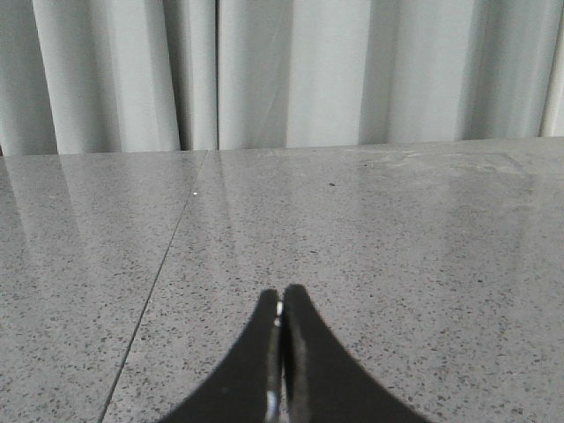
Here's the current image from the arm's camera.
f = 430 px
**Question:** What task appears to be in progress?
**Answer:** No particular task is evident, as the gripper is simply positioned over a bare surface.

**Question:** Compared to the point at (359, 267), how much farther from the lens is the point at (35, 185) (m)?
**Answer:** ~0.205 m

**Question:** Work out how far the point at (160, 299) is from the camera's viewpoint. [m]
**Answer:** ~0.303 m

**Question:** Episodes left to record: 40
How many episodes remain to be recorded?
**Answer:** There are 40 episodes left to record.

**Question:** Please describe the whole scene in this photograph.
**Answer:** A broad, speckled grey surface fills most of the view, with a thin dark seam running across it towards the back. Pale, vertically folded or panelled material stands behind it, and a dark, pointed gripper extends in from the bottom edge.

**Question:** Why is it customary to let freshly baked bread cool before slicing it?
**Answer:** Cooling allows the crumb to set, so that the loaf slices cleanly without becoming gummy.

**Question:** i need the depth for the point at (345, 142)
[m]
**Answer:** ~0.715 m

**Question:** Between the speckled grey table at (397, 246) and the point at (24, 390), how far is it (m)?
**Answer:** ~0.280 m

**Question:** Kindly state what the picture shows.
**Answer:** The picture shows the dark tip of a gripper in front of an empty, speckled grey surface with a pale, vertically ridged backdrop.

